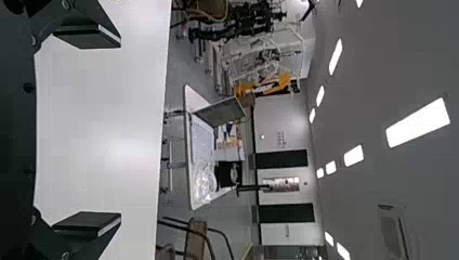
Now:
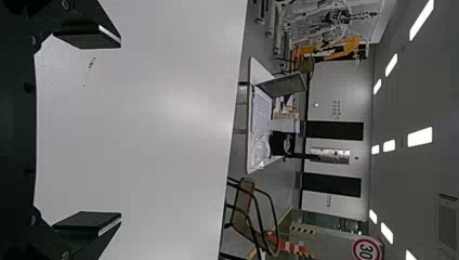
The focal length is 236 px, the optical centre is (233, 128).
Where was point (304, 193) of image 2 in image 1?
[262, 226]
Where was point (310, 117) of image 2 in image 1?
[258, 149]
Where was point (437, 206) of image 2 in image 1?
[380, 218]
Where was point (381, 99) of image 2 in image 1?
[317, 126]
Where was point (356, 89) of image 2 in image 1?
[295, 119]
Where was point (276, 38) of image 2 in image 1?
[216, 76]
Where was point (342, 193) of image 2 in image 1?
[298, 220]
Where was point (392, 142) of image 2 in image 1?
[332, 164]
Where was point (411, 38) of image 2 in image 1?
[331, 73]
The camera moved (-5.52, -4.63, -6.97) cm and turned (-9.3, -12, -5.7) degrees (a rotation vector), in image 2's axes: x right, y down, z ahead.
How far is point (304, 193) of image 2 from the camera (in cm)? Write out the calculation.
Same point in image 1: (262, 226)
Lens distortion: small
Without the rotation = (262, 226) rotated by (9.3, 12, 5.7) degrees = (303, 191)
Disparity in y = 191 − 193 = -2 px, too small to triangulate
Estimated depth ≈ 972.7 cm
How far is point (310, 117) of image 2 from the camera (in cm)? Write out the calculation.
Same point in image 1: (258, 149)
Lens distortion: small
Without the rotation = (258, 149) rotated by (9.3, 12, 5.7) degrees = (309, 116)
Disparity in x = 309 − 310 = -1 px, too small to triangulate
Estimated depth ≈ 996.8 cm
